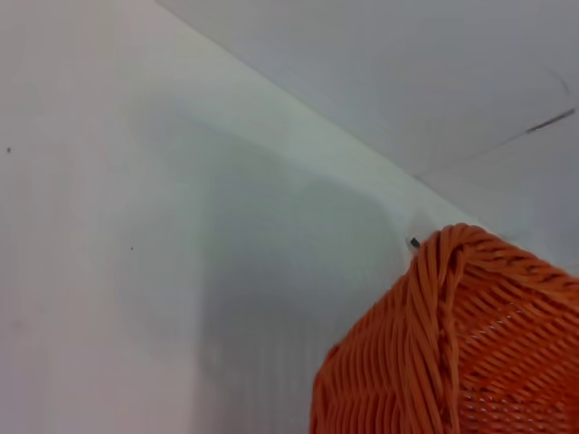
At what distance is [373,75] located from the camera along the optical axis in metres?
0.423

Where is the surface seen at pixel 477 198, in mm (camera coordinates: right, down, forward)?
(212, -23, 608)

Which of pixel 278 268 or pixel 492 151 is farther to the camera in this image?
pixel 492 151

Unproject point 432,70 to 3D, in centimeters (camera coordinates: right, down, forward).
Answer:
(11.3, -11.3, 42.1)

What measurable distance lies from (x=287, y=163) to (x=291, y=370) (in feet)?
0.480

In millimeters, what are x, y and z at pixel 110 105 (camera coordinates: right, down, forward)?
(-93, -61, 297)

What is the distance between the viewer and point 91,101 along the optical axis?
0.951 ft

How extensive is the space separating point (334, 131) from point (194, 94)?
0.504 feet

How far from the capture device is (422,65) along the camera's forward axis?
0.415 metres

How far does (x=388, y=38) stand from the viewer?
39.0 cm

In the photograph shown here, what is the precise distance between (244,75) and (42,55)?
14.9 cm

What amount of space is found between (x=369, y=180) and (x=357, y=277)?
0.108 meters

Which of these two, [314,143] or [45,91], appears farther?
[314,143]

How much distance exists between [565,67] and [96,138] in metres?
0.346

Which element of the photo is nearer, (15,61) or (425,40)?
(15,61)

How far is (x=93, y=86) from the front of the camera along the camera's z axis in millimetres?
294

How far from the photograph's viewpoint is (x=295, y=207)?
1.241 feet

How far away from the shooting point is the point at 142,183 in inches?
11.63

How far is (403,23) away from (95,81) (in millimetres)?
208

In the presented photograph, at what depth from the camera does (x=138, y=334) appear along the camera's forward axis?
0.849 ft

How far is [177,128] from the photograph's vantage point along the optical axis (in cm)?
32.6
